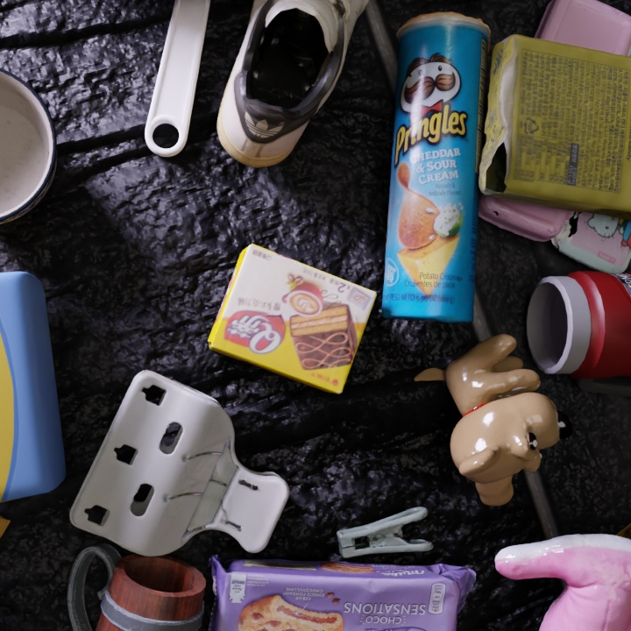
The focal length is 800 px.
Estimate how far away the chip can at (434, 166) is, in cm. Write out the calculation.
Edge pixels: (448, 11), (428, 320)
True size across the view ≈ 24.1 cm
Size in the image = sqrt((448 - 428)^2 + (320 - 11)^2) = 310 px
Distance from the camera = focal length * true size / size in the image = 800 * 24.1 / 310 = 62.2 cm
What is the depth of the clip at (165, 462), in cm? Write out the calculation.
Edge pixels: (102, 442), (276, 523)
True size across the view ≈ 14.6 cm
Size in the image = sqrt((276 - 102)^2 + (523 - 442)^2) = 192 px
Distance from the camera = focal length * true size / size in the image = 800 * 14.6 / 192 = 60.8 cm
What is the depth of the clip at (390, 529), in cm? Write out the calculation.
Edge pixels: (341, 556), (432, 543)
True size across the view ≈ 7.3 cm
Size in the image = sqrt((432 - 341)^2 + (556 - 543)^2) = 92 px
Distance from the camera = focal length * true size / size in the image = 800 * 7.3 / 92 = 63.5 cm
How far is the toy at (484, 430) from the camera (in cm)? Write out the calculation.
Edge pixels: (429, 368), (505, 504)
True size across the view ≈ 12.1 cm
Size in the image = sqrt((505 - 429)^2 + (504 - 368)^2) = 156 px
Distance from the camera = focal length * true size / size in the image = 800 * 12.1 / 156 = 62.1 cm
